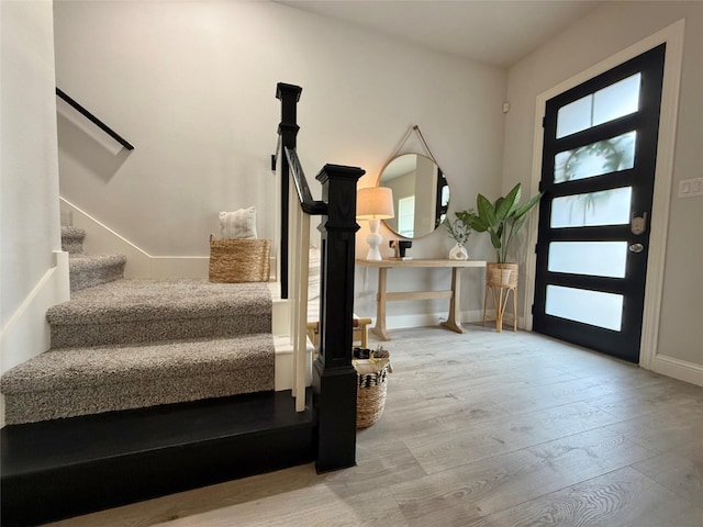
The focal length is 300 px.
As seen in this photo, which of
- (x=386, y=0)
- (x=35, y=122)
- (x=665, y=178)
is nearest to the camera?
(x=35, y=122)

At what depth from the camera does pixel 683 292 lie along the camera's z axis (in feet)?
6.66

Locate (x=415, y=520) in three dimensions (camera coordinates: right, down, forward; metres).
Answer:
(0.20, 0.81, 0.95)

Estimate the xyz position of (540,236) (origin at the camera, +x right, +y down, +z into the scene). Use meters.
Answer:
(1.91, -0.27, 3.05)

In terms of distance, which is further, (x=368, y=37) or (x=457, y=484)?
(x=368, y=37)

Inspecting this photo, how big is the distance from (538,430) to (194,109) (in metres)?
3.05

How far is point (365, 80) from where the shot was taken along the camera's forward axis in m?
2.87

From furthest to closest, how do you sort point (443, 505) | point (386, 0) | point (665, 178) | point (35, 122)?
point (386, 0), point (665, 178), point (35, 122), point (443, 505)

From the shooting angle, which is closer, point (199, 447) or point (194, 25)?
point (199, 447)

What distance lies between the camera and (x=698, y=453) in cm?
127

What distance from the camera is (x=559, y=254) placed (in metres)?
2.88

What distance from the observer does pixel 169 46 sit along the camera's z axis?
2.30 metres

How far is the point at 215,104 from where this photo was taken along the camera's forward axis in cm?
242

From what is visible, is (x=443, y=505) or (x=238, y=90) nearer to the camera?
(x=443, y=505)

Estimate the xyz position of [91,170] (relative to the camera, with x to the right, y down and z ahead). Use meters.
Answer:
(-1.88, -0.67, 2.18)

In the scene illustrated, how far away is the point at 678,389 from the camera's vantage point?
1.87 metres

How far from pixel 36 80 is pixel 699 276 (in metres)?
3.72

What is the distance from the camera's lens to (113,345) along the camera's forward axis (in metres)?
1.34

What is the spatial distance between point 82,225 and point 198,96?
50.6 inches

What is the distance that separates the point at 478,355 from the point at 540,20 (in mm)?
3002

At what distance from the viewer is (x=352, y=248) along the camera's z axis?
3.63ft

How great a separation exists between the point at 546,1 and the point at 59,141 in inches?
154

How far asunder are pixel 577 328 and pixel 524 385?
4.11 ft
